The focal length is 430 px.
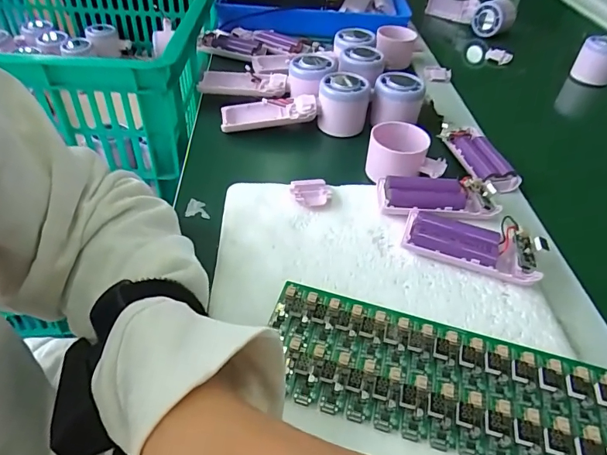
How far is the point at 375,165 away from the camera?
0.43m

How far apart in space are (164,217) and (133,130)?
0.27 m

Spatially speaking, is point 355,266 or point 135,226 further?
point 355,266

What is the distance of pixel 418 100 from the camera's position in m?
0.48

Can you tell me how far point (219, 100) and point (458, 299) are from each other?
14.21 inches

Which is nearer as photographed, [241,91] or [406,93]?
[406,93]

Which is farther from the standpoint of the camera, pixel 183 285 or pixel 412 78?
pixel 412 78

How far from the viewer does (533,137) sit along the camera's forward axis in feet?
2.41

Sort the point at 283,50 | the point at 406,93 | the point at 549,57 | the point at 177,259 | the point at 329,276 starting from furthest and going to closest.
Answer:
the point at 549,57 > the point at 283,50 > the point at 406,93 > the point at 329,276 > the point at 177,259

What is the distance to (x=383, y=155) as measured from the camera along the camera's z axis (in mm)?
416

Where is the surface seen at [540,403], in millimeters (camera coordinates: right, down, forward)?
(142, 106, 261)

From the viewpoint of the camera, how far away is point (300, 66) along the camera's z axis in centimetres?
50.8

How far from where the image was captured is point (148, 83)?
0.48 m

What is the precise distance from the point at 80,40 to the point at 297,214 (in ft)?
2.20

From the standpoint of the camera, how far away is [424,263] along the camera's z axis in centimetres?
34.6

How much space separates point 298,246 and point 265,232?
0.03 metres

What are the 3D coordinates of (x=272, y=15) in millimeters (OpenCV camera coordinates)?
(-47, -328, 674)

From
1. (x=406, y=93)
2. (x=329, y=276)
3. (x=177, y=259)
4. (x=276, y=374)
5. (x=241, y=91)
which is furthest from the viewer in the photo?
(x=241, y=91)

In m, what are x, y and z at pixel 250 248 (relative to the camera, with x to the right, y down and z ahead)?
(-0.043, 0.017, 0.354)

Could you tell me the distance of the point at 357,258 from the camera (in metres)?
0.34

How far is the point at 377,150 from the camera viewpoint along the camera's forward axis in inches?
16.41

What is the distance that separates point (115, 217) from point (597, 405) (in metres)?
0.32

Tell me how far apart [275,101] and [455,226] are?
0.26 m
